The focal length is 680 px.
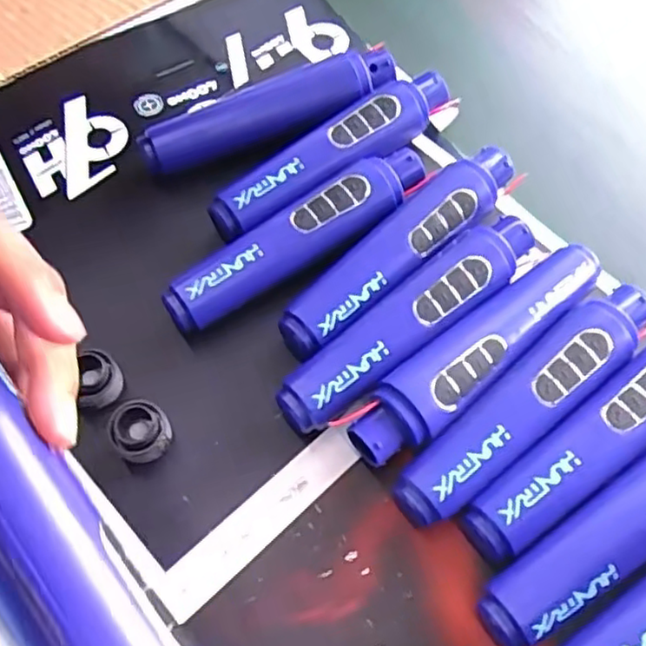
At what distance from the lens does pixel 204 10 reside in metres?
0.54

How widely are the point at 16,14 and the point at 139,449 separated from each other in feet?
0.90

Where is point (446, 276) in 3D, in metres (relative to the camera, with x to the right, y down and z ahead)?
(0.068, -0.025, 0.374)

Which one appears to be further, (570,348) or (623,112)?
(623,112)

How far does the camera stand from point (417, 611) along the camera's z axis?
0.33 meters

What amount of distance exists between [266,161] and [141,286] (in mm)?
123

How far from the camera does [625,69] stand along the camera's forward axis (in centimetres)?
51.9

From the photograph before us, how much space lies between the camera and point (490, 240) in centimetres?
39.2

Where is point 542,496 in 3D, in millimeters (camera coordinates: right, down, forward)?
(104, 82, 325)

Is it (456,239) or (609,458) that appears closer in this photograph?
(609,458)

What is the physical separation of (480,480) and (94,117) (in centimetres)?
34.8

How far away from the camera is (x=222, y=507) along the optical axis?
354 millimetres

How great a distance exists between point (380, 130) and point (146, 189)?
0.520 feet

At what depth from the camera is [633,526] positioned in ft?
1.05

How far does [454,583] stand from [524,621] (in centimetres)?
4.2

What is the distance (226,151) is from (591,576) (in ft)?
1.05

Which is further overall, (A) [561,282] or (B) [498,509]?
(A) [561,282]

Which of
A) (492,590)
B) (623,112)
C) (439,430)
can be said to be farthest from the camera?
(623,112)

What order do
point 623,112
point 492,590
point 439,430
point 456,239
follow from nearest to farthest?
point 492,590, point 439,430, point 456,239, point 623,112

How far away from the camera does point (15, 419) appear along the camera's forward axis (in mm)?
199

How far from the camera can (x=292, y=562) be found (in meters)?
0.34

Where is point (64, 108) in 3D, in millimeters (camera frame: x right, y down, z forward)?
(-180, -149, 477)

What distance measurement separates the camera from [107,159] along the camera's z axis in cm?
46.2
